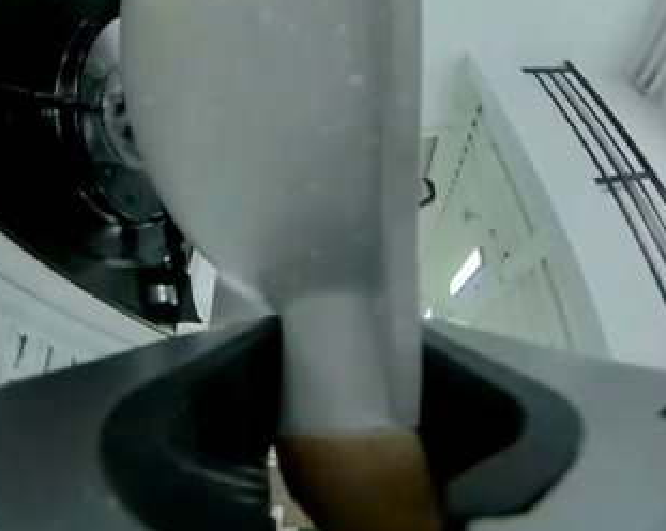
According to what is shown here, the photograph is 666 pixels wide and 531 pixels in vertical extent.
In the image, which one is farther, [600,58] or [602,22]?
[600,58]

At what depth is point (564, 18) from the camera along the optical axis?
2.101 m

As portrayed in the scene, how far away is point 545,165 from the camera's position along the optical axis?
2.023 m

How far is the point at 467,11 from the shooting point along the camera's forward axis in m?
2.148

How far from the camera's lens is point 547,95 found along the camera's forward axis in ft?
8.117

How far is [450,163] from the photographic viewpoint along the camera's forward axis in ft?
13.274

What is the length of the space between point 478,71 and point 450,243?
265.3cm

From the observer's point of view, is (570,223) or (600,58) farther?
(600,58)

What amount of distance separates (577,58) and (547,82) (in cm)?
62.2

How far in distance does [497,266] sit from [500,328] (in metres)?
0.831

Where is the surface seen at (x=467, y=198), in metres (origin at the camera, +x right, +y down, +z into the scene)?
(1.711, -0.787, 3.853)

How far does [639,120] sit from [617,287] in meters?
2.197

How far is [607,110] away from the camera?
2287 millimetres

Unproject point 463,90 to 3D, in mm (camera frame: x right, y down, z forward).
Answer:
(1442, -1815, 2972)

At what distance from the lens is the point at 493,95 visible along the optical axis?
93.29 inches

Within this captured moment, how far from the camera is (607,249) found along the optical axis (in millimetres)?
1753

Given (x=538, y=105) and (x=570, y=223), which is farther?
(x=538, y=105)
